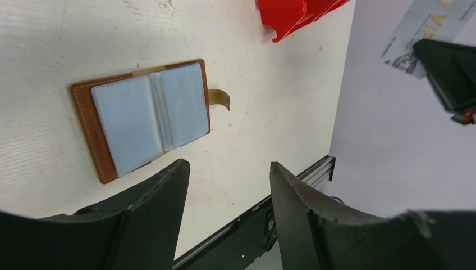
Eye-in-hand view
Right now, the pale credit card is 272 millimeters from the gripper tips.
